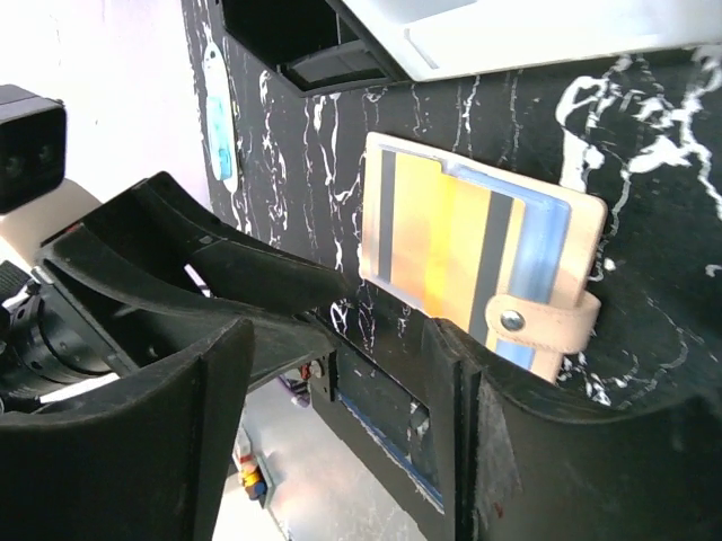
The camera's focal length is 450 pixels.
[request] Quick one: lateral offset from the jaws to the card holder at (469, 241)?
[reply] Right 6.5cm.
[request] How far forward, along the gripper's axis, is the card holder at (469, 241) from the tips of the jaws?
[reply] 7.5cm.
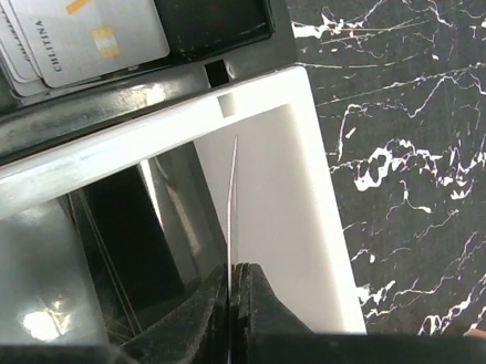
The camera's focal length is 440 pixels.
[request] Quick one: lateral offset from the jaws to the gold credit card at (69, 18)?
[reply] Left 6.0cm.
[request] How far forward, along the gripper's axis, is the gold credit card at (69, 18) from the tips of the jaws?
[reply] 7.9cm.
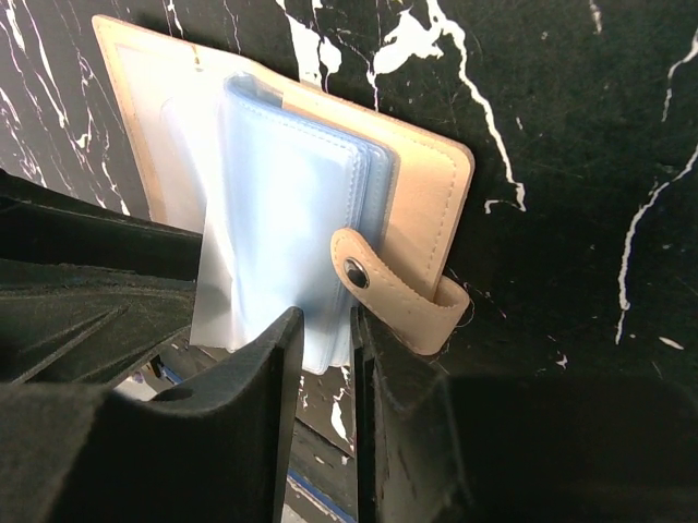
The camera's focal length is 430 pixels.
[request] Quick one: lateral offset from the jaws to the card holder at (303, 180)?
[reply] Left 0.5cm.
[request] How far forward, along the gripper's axis, is the card holder at (303, 180) from the tips of the jaws?
[reply] 1.5cm.
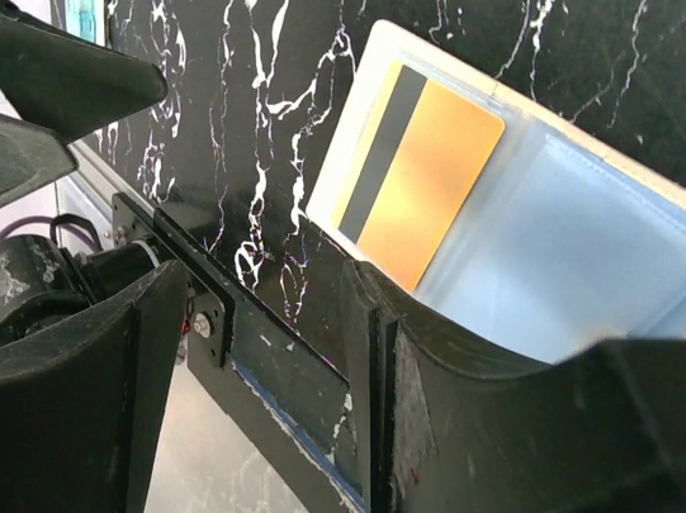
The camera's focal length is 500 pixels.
[request] Quick one: lateral offset from the jaws to the gold credit card at (429, 142)?
[reply] Right 6.4cm.
[request] How far forward, along the gripper's axis, is the gold credit card at (429, 142) from the tips of the jaws?
[reply] 6.3cm.
